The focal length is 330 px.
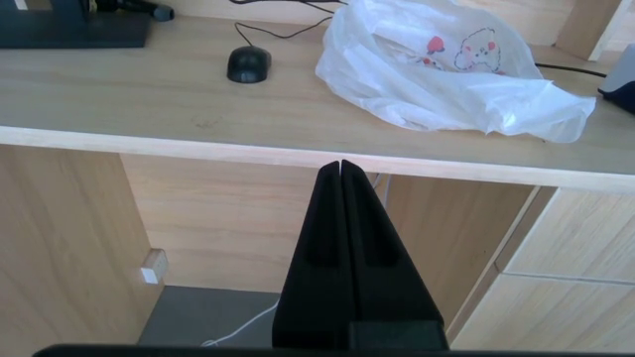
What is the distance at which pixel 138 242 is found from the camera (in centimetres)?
100.8

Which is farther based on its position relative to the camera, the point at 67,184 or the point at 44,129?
the point at 67,184

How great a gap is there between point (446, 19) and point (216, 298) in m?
1.125

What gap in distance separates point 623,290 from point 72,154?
3.208 feet

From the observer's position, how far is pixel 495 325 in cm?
43.1

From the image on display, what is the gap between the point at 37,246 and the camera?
25.17 inches

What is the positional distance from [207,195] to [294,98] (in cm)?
65.4

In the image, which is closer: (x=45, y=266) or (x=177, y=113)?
(x=177, y=113)

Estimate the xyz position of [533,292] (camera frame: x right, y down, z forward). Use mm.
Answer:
(266, 134, 389)

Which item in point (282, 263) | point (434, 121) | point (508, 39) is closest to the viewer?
point (434, 121)

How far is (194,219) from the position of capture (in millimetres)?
1012

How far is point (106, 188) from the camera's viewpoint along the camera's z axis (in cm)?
82.9

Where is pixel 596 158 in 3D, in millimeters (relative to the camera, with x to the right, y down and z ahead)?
(272, -23, 309)

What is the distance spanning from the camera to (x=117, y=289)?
92.6 cm

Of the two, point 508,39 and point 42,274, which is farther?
point 42,274

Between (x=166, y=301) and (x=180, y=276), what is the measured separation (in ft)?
0.326

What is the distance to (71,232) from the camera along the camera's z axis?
72.8 cm

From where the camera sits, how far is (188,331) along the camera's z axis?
1.106 meters

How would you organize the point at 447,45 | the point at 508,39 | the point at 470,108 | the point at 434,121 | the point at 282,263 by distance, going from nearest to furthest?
the point at 470,108, the point at 434,121, the point at 508,39, the point at 447,45, the point at 282,263

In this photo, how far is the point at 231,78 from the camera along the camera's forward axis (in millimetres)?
411

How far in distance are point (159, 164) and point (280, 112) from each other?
67.2cm

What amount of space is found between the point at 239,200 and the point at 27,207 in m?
0.474

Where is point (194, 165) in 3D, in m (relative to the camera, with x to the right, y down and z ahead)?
(-0.330, -0.047, 0.888)
